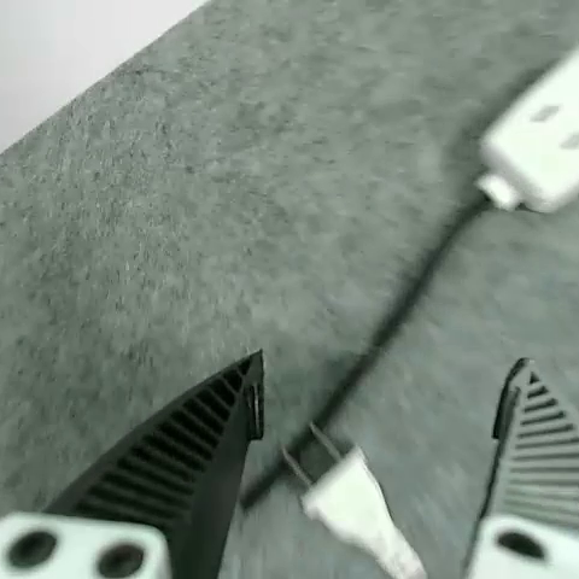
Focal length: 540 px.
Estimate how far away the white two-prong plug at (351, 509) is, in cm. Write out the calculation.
True span: about 2.0 cm
Edges: (325, 524), (382, 493)
Span in pixels = sqrt((382 - 325)^2 + (524 - 493)^2) = 65 px
Distance = focal length * true span / span in pixels = 540 * 2.0 / 65 = 16.6 cm
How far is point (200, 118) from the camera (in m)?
0.213
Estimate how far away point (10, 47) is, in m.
0.208
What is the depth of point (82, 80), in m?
0.233
